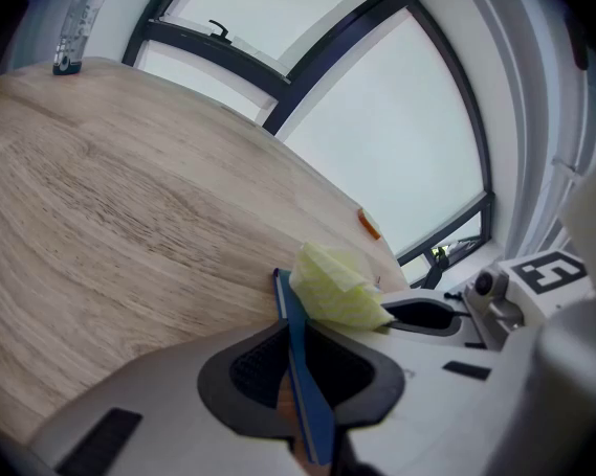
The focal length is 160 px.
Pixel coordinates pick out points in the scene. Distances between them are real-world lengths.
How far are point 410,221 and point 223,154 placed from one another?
147.7 cm

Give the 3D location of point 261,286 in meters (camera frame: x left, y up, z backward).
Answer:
(0.029, -0.038, -0.119)

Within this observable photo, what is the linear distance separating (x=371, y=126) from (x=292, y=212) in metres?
0.876

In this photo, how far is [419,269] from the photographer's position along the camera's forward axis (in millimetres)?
1569

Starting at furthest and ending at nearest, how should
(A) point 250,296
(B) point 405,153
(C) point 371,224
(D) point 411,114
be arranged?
(B) point 405,153 > (D) point 411,114 > (C) point 371,224 > (A) point 250,296

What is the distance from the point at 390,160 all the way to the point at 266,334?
1.126 metres

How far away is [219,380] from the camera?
0.132 ft

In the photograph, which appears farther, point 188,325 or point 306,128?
point 306,128

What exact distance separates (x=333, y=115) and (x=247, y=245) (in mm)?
888

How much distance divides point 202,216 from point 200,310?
0.077 meters

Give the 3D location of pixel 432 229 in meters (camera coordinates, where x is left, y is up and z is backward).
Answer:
(-1.313, 0.089, -1.284)

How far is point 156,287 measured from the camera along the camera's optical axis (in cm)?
7.0

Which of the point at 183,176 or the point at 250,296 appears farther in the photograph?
the point at 183,176

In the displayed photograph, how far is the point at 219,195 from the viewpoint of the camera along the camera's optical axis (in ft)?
0.486

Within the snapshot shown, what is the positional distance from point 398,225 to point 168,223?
1.498 meters

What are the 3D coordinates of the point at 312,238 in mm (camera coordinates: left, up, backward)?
(-20, 0, -216)

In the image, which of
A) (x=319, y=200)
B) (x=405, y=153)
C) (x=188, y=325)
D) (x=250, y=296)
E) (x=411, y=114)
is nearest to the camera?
(x=188, y=325)

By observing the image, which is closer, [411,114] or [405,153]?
[411,114]

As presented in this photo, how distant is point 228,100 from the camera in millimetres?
600

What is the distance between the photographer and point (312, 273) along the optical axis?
106 millimetres

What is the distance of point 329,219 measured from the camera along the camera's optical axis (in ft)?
1.000

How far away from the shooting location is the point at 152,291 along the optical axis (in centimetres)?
6.7

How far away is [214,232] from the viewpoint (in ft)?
0.390
